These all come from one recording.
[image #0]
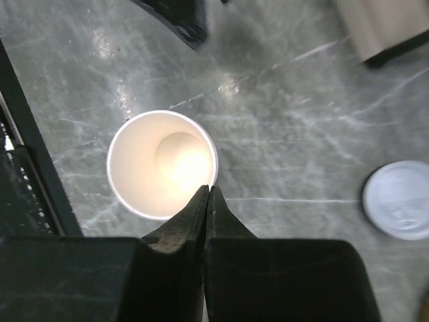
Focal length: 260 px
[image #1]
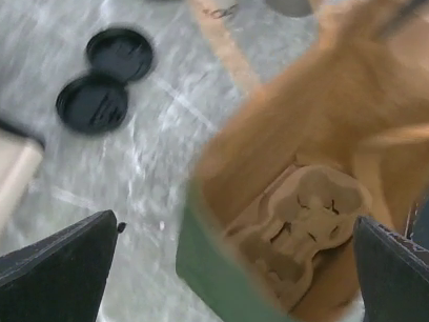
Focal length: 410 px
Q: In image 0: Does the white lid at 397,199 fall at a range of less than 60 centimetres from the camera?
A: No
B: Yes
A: B: Yes
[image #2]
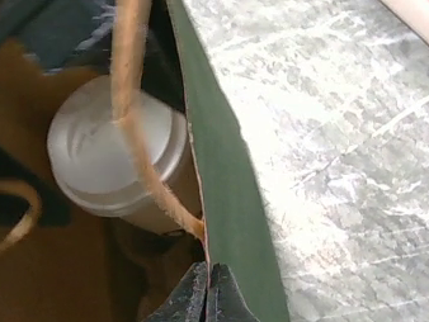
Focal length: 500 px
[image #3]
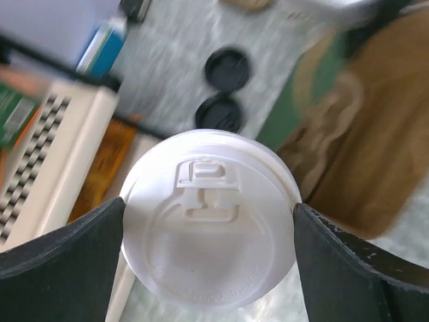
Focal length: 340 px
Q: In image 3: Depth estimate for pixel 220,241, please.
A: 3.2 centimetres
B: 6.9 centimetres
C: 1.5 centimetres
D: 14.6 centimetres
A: D: 14.6 centimetres
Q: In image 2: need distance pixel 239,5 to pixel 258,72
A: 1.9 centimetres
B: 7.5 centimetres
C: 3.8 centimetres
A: B: 7.5 centimetres
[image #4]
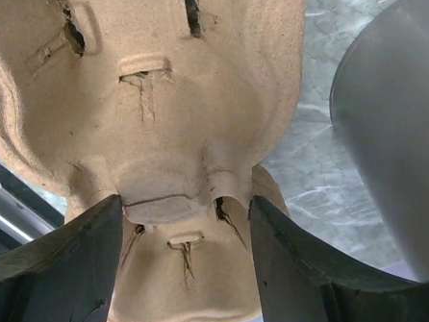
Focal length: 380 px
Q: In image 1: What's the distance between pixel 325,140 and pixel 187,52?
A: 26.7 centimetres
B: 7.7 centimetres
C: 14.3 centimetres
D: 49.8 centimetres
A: A: 26.7 centimetres
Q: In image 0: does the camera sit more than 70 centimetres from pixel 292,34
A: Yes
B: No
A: B: No
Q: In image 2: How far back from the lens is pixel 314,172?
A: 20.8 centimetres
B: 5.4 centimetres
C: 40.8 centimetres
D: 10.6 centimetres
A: C: 40.8 centimetres
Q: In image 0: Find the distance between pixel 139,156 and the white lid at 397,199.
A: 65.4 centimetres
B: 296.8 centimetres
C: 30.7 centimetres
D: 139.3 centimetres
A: C: 30.7 centimetres
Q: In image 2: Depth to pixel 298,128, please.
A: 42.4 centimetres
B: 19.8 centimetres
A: A: 42.4 centimetres
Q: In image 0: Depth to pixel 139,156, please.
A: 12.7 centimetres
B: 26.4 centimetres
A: B: 26.4 centimetres
